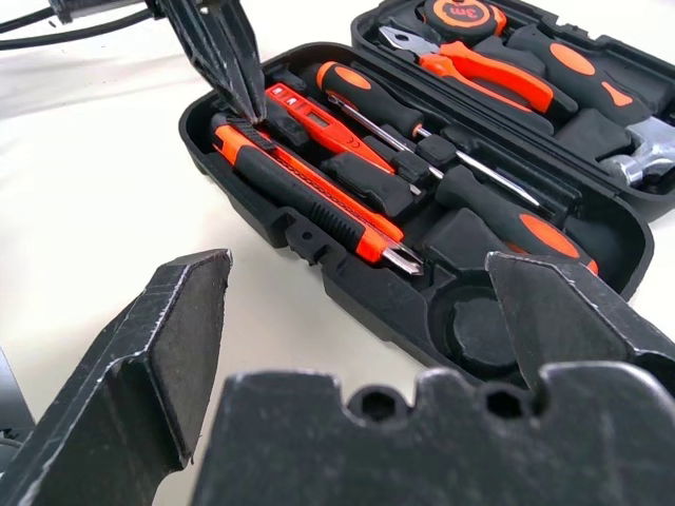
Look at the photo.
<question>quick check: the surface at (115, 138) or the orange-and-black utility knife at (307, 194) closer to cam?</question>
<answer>The orange-and-black utility knife at (307, 194)</answer>
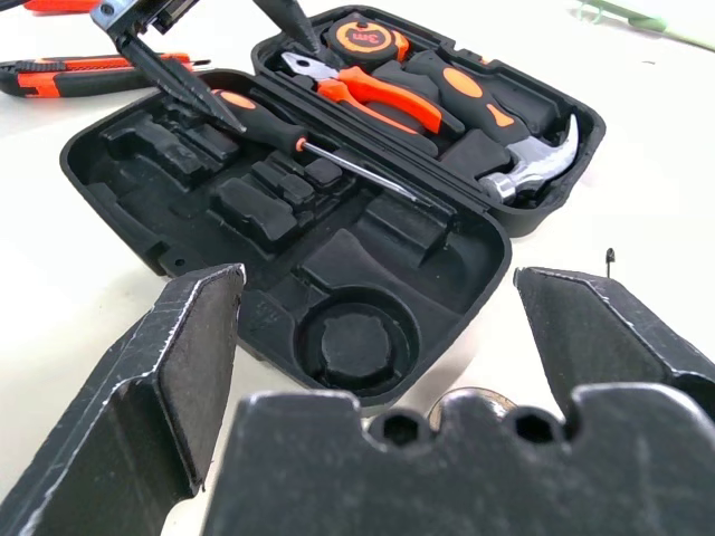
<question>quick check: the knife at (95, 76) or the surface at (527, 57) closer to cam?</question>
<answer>The knife at (95, 76)</answer>
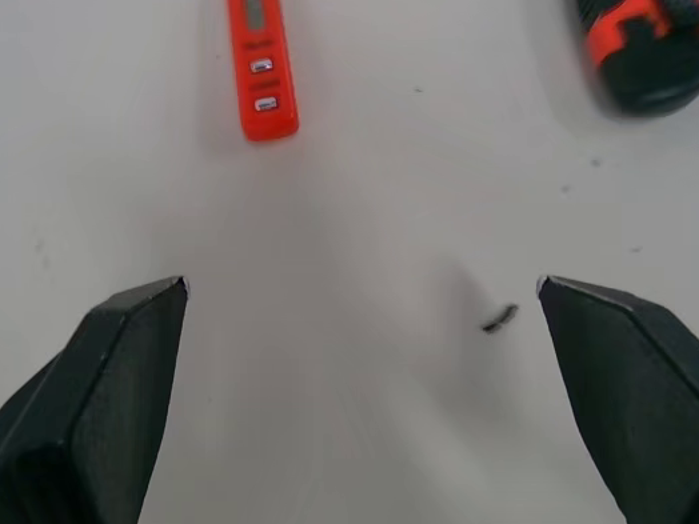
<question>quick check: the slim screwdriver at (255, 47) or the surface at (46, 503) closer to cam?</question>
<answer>The surface at (46, 503)</answer>
